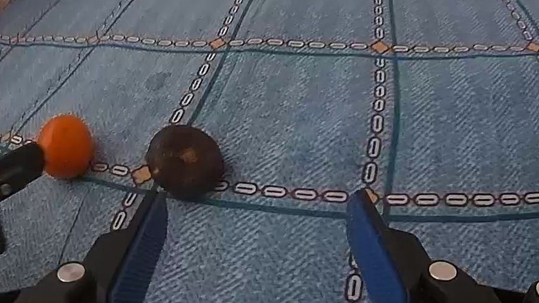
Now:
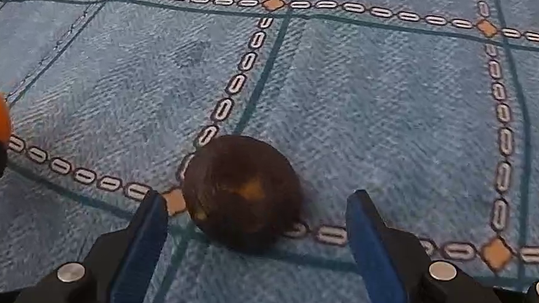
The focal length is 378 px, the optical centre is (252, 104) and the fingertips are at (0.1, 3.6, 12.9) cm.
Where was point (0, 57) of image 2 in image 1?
[13, 89]
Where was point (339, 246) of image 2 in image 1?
[249, 195]
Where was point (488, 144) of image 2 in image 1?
[362, 126]
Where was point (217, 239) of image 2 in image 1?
[170, 194]
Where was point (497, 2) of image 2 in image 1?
[393, 26]
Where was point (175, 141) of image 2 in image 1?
[144, 137]
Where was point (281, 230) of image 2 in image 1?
[210, 186]
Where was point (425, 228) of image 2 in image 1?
[310, 182]
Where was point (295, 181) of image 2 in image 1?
[221, 157]
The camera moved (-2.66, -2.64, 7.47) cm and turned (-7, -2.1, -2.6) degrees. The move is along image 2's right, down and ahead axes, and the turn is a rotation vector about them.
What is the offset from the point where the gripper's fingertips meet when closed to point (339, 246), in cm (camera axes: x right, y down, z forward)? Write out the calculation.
Match in image 1: (249, 195)
Lens distortion: large, but it has little effect on this depth
Corrected for the turn = (249, 195) rotated by (7, 2.1, 2.6) degrees = (260, 147)
Parallax in y = 147 - 246 = -99 px
Pixels from centre = 147 - 104 = 43 px
Depth = (focal length × move down - pixels from centre × move ahead) / parallax = (378 × (-2.64) - 43 × 7.47) / (-99) = (-997.92 - 321.21) / (-99) = -1319.13 / (-99) = 13.3 cm
Right of the camera ≈ 3.3 cm
Down from the camera ≈ 5.4 cm
Offset = (right, down, depth) - fingertips = (3.3, 5.4, 13.3) - (0.1, 3.6, 12.9) = (3.2, 1.8, 0.4) cm
Between the fingers? maybe
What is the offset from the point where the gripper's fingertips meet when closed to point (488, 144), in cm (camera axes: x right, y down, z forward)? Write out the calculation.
Match in image 1: (362, 126)
Lens distortion: too large to triangulate
Depth by eye ≈ 13.6 cm
Right of the camera ≈ 9.9 cm
Down from the camera ≈ 1.7 cm
Offset = (right, down, depth) - fingertips = (9.9, 1.7, 13.6) - (0.1, 3.6, 12.9) = (9.8, -1.9, 0.7) cm
Between the fingers? no
